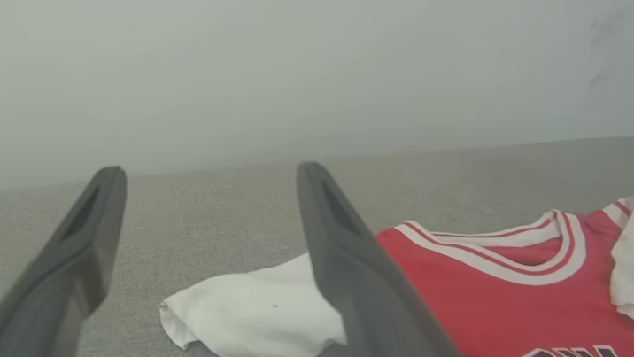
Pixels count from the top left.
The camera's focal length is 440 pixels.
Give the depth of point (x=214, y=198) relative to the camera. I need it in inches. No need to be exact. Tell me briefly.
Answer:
That's 16 in.
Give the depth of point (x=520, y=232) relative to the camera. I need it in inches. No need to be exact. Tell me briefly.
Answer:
That's 15 in.
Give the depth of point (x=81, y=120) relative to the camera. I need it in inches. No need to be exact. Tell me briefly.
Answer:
That's 21 in.
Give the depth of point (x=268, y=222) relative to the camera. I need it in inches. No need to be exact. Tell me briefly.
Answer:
That's 14 in.
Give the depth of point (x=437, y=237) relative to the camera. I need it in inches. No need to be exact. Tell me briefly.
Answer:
That's 14 in.
